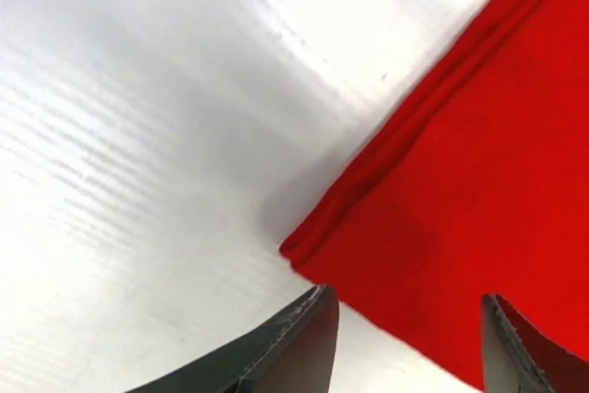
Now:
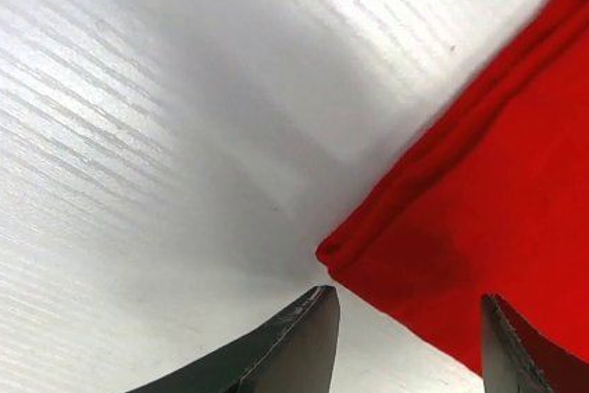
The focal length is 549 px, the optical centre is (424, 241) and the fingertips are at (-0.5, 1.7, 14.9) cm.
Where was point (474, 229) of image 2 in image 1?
[414, 225]
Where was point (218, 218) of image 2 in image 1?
[196, 222]
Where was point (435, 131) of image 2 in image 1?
[374, 143]
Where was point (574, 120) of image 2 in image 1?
[490, 130]
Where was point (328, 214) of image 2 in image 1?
[289, 215]
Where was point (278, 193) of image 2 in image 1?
[245, 200]
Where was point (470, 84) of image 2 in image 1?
[400, 104]
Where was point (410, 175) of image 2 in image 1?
[355, 181]
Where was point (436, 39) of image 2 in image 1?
[371, 70]
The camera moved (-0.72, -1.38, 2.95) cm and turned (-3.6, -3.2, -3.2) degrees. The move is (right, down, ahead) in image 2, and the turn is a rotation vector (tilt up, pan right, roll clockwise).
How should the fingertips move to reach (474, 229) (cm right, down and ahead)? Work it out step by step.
Match in image 1: (414, 225)
Lens distortion: small
Without the rotation = (414, 225) rotated by (3.6, 3.2, 3.2) degrees = (447, 191)
Parallax in y = 191 - 229 = -38 px
Pixels from centre = 191 - 241 = -50 px
Depth = (focal length * move down - pixels from centre * move ahead) / parallax = (549 * (-1.38) - (-50) * 2.95) / (-38) = (-757.62 - (-147.5)) / (-38) = -610.12 / (-38) = 16.1 cm
Right of the camera = (x - centre x) * depth / focal length = (474 - 424) * 16.1 / 549 = 1.5 cm
Down from the camera = (y - centre y) * depth / focal length = (229 - 241) * 16.1 / 549 = -0.4 cm
Offset = (right, down, depth) - fingertips = (1.5, -0.4, 16.1) - (-0.5, 1.7, 14.9) = (2.0, -2.1, 1.2) cm
Between the fingers? no
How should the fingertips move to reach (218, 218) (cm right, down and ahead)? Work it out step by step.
Match in image 1: (196, 222)
Lens distortion: small
Without the rotation = (196, 222) rotated by (3.6, 3.2, 3.2) degrees = (233, 176)
Parallax in y = 176 - 218 = -42 px
Pixels from centre = 176 - 241 = -65 px
Depth = (focal length * move down - pixels from centre * move ahead) / parallax = (549 * (-1.38) - (-65) * 2.95) / (-42) = (-757.62 - (-191.75)) / (-42) = -565.87 / (-42) = 13.5 cm
Right of the camera = (x - centre x) * depth / focal length = (218 - 424) * 13.5 / 549 = -5.1 cm
Down from the camera = (y - centre y) * depth / focal length = (218 - 241) * 13.5 / 549 = -0.6 cm
Offset = (right, down, depth) - fingertips = (-5.1, -0.6, 13.5) - (-0.5, 1.7, 14.9) = (-4.6, -2.3, -1.4) cm
Between the fingers? no
